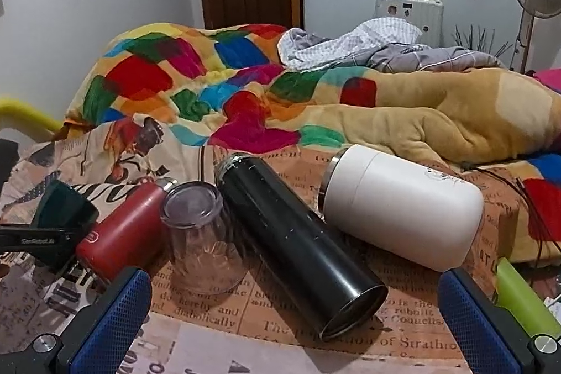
Would a robot that believes the black flask is further right than the red bottle at (122, 231) in this view be mistaken?
Answer: No.
If a tape measure were stretched from the red bottle at (122, 231) to the black flask, which way would it unroll in the image, right or left?
Answer: Right.
If I push the white tumbler from its right side, will it move away from the centre or toward the centre of the photo?
Answer: Toward the centre.
If the camera swivels sideways, in which direction, right or left, does the white tumbler get centred before it is lost?
Answer: Right.
